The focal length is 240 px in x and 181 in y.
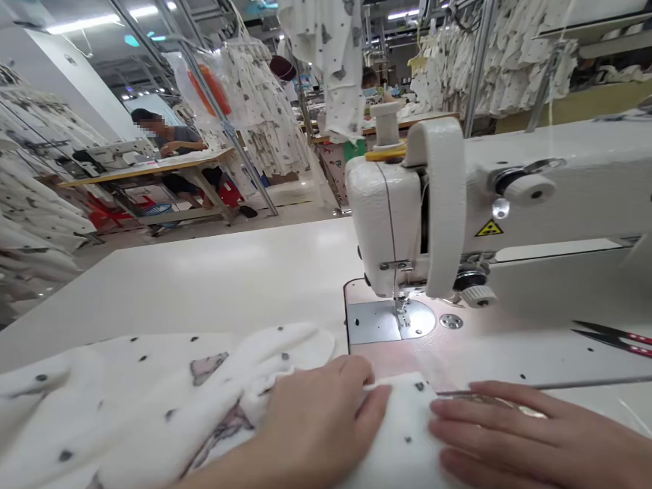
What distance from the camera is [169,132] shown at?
207.2 centimetres

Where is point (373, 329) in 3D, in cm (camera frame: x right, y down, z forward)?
(5.3, 12.4, 25.6)

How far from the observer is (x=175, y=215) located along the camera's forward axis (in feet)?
6.734

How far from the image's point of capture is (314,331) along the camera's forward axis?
0.258 meters

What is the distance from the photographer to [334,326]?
268 mm

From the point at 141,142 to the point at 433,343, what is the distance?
7.946 ft

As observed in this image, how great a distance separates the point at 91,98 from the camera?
3866mm

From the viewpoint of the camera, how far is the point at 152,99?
2.995 m

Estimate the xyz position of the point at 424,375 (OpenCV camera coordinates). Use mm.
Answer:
(87, 152, 199)

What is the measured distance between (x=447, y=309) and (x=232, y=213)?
2374 millimetres

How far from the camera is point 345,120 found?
0.844 meters

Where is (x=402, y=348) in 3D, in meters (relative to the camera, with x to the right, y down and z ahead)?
(0.077, 0.138, 0.228)

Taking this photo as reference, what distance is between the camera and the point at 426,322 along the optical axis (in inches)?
9.82

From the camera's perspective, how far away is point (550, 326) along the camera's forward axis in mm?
214
